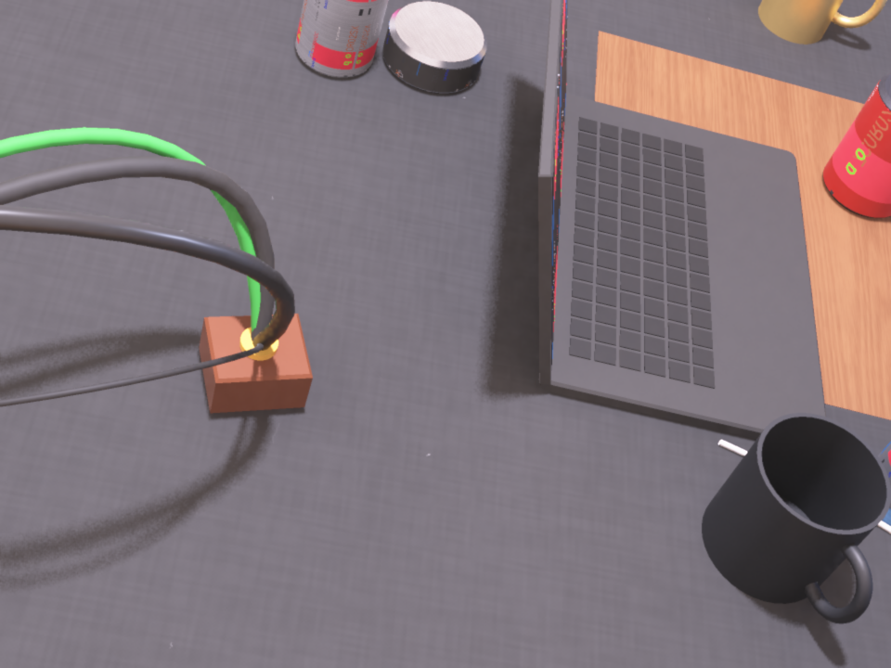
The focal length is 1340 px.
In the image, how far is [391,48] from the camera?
1117mm

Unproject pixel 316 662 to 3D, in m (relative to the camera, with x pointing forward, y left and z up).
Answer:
(0.783, 0.075, -0.192)

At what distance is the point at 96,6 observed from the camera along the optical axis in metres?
1.093

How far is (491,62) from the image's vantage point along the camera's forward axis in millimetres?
1173

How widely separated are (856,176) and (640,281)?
24.5 centimetres

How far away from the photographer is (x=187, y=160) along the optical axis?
2.584 ft

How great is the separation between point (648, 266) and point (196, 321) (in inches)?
13.90

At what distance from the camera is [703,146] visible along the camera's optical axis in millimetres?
1152

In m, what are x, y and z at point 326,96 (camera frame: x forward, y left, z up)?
(1.093, 0.097, 0.194)

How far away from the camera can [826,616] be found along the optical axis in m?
0.857

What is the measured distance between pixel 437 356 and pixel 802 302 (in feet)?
1.018

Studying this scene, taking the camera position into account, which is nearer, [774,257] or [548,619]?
[548,619]

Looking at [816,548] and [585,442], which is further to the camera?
[585,442]

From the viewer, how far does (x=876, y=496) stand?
0.862 metres

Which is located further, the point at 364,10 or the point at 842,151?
the point at 842,151

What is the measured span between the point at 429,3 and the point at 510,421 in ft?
1.348

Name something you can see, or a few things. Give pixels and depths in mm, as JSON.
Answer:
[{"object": "mug", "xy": [815, 489], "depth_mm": 919}, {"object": "can", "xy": [434, 47], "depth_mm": 1110}]

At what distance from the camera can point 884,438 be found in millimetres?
1005
